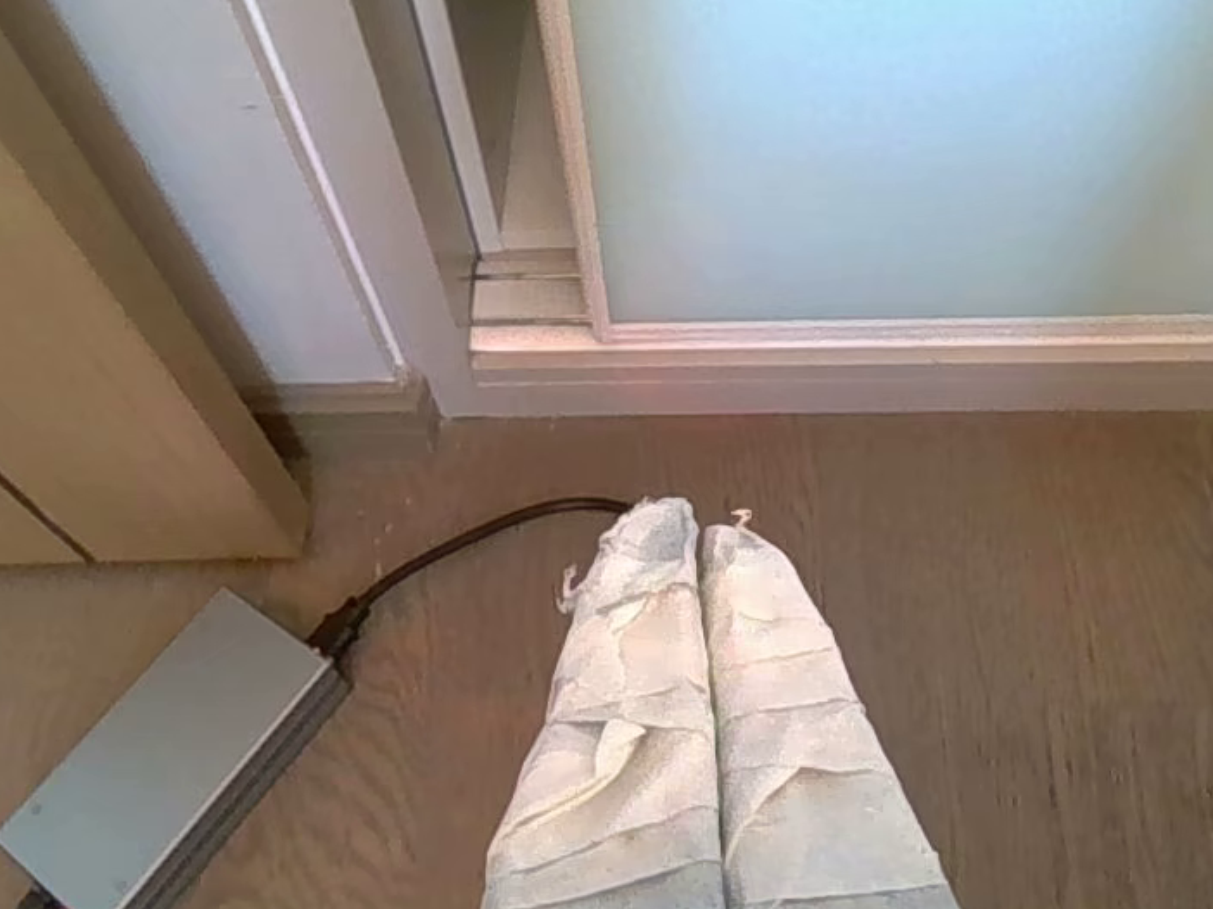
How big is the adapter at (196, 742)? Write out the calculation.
True size: about 20.4 cm
Edges: (58, 899), (291, 637)
Size in pixels = sqrt((291 - 58)^2 + (899 - 637)^2) = 351 px
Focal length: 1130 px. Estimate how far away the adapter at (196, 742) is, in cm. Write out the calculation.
Distance = focal length * true size / size in pixels = 1130 * 20.4 / 351 = 65.7 cm
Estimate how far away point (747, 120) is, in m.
0.623
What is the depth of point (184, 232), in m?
0.648
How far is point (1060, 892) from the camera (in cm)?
68.0
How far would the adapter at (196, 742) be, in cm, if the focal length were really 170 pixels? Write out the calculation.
Distance = focal length * true size / size in pixels = 170 * 20.4 / 351 = 9.9 cm
